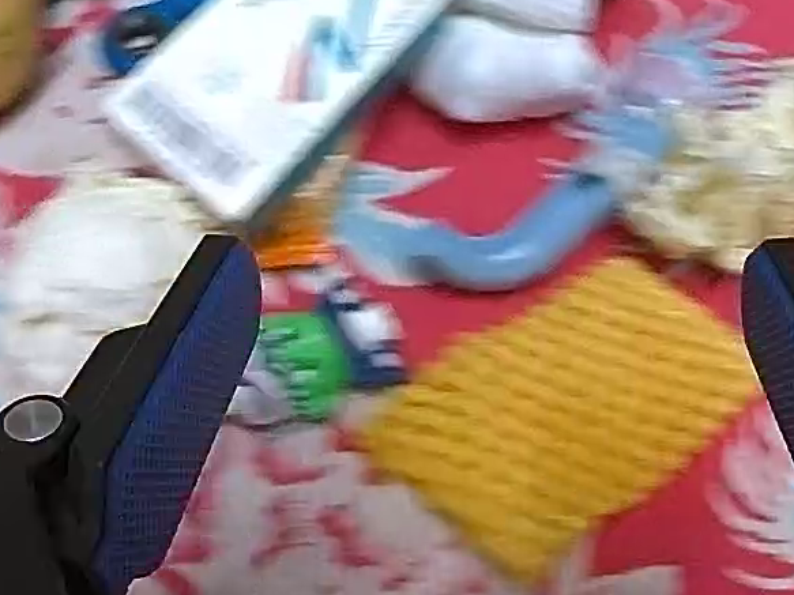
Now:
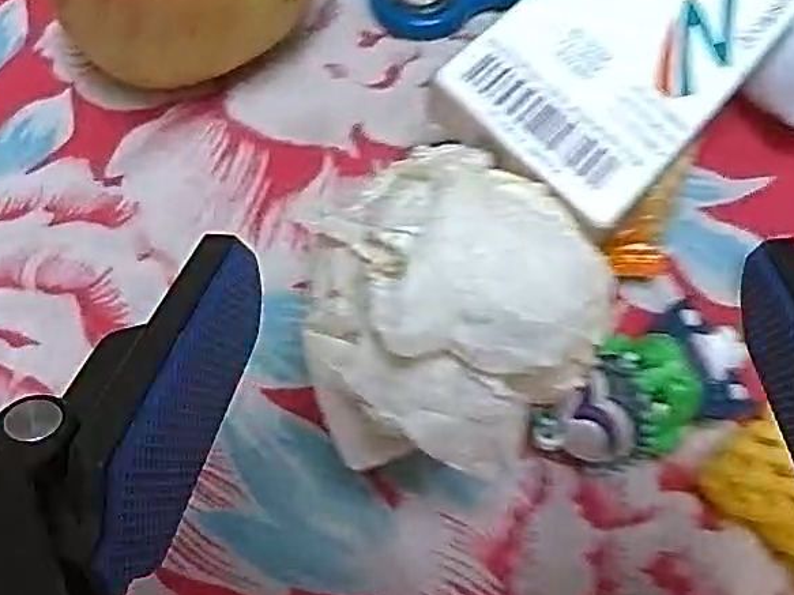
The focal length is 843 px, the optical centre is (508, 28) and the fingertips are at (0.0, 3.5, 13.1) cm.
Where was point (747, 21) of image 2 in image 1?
[376, 28]
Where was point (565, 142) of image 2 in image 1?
[200, 153]
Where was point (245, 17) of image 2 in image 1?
out of view
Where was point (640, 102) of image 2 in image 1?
[264, 112]
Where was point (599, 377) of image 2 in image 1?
[257, 350]
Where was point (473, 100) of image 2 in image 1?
[129, 123]
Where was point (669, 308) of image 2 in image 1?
[328, 289]
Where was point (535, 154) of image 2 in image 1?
[179, 166]
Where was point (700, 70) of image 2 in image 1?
[326, 77]
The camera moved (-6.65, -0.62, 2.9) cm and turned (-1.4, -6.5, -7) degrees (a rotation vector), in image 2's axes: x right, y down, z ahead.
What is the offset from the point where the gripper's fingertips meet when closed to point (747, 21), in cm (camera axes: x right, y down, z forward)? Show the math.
Match in image 1: (376, 28)
Lens distortion: small
With the camera's turn undone = (376, 28) rotated by (1.4, 6.5, 7) degrees = (475, -3)
Disparity in x = 475 − 747 = -272 px
Pixels from centre = 475 − 508 = -33 px
Depth = (focal length × move right − pixels from centre × move ahead) ÷ disparity = (843 × (-6.65) − (-33) × 2.9) ÷ (-272) = (-5605.95 − (-95.7)) ÷ (-272) = -5510.25 ÷ (-272) = 20.3 cm
Right of the camera = (x − centre x) × depth ÷ focal length = (747 − 508) × 20.3 ÷ 843 = 5.8 cm
Down from the camera = (y − centre y) × depth ÷ focal length = (21 − 28) × 20.3 ÷ 843 = -0.2 cm
Offset = (right, down, depth) − fingertips = (5.8, -0.2, 20.3) − (0.0, 3.5, 13.1) = (5.8, -3.7, 7.2) cm
Between the fingers? no
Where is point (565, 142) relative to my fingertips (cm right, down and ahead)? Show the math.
Match in image 1: (200, 153)
Lens distortion: too large to triangulate
Estimated depth ≈ 17.2 cm
Right of the camera = (x − centre x) × depth ÷ focal length = (565 − 508) × 17.2 ÷ 843 = 1.2 cm
Down from the camera = (y − centre y) × depth ÷ focal length = (142 − 28) × 17.2 ÷ 843 = 2.3 cm
Offset = (right, down, depth) − fingertips = (1.2, 2.3, 17.2) − (0.0, 3.5, 13.1) = (1.2, -1.2, 4.1) cm
Between the fingers? no
